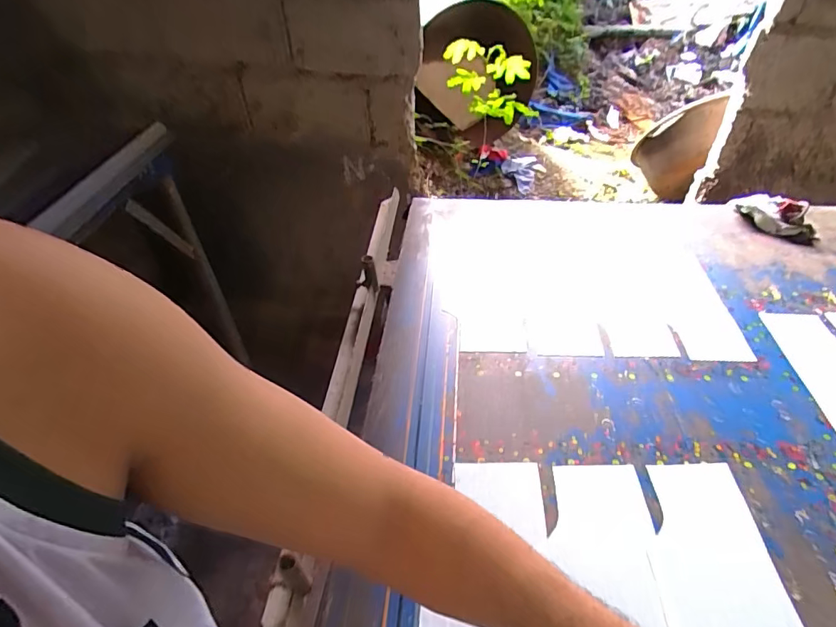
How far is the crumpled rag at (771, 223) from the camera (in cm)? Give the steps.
Edges: (734, 207), (816, 232)
Actual size ≈ 19.7 cm
Apparent size = √((816 - 734)² + (232 - 207)²) = 86 px
Focal length ≈ 470 px
Distance = focal length × actual size / apparent size = 470 × 19.7 / 86 = 107.7 cm
